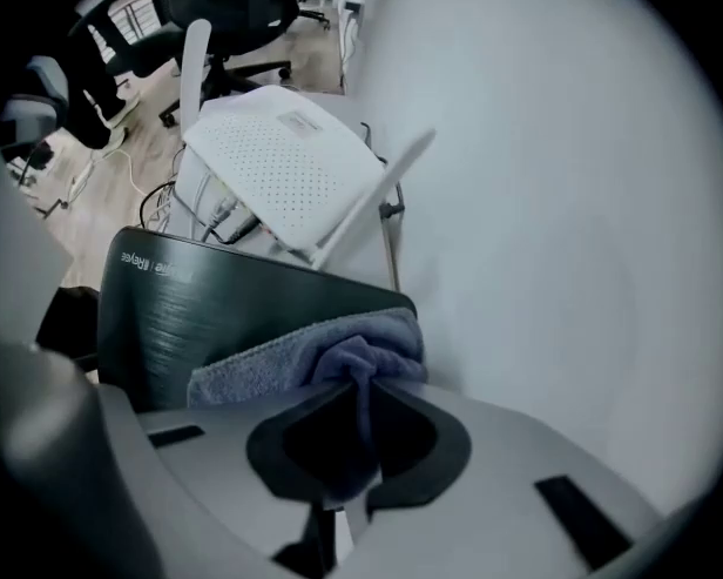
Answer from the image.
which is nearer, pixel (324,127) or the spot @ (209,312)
spot @ (209,312)
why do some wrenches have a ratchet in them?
it lets you keep turning a bolt by swinging the handle back and forth without taking the wrench off.
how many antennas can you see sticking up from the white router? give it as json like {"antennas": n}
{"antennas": 2}
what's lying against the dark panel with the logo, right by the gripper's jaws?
a blue-grey cloth
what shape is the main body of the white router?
it's a flat rectangle with rounded corners.
